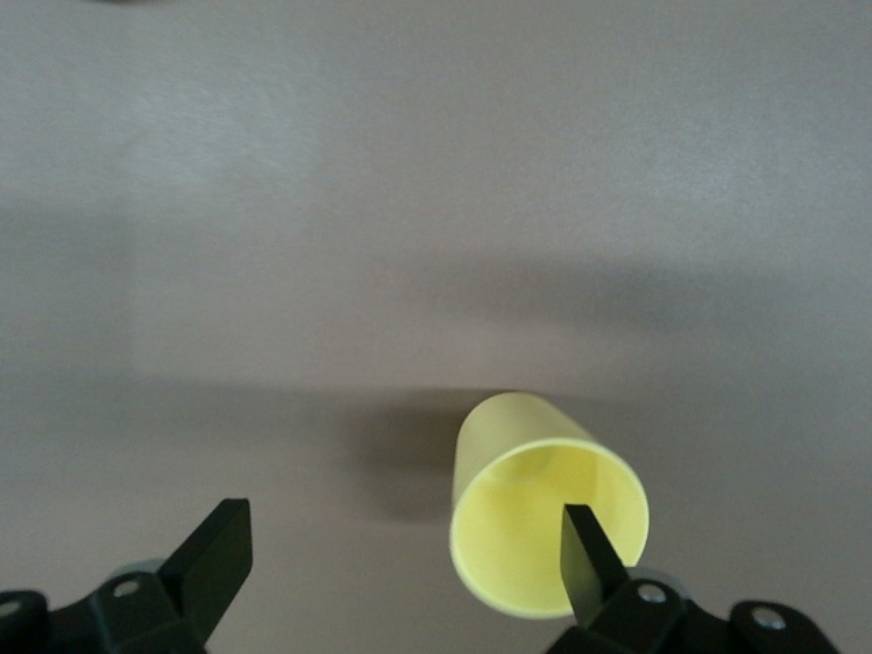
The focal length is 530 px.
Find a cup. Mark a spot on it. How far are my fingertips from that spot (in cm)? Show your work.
Where the fingertips would meet: pixel (407, 532), depth ≈ 16.4 cm
Cup: pixel (515, 537), depth ≈ 24.2 cm
Forward = object depth - fingertip depth = 24.2 - 16.4 = 7.8 cm
Right of the fingertips ≈ 4.5 cm
Down from the fingertips ≈ 3.2 cm
Straight-line distance = sqrt(forward^2 + right^2 + down^2) = sqrt(7.8^2 + 4.5^2 + 3.2^2) = 9.6 cm
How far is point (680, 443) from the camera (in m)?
0.283
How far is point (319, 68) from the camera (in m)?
0.233
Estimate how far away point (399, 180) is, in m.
0.245
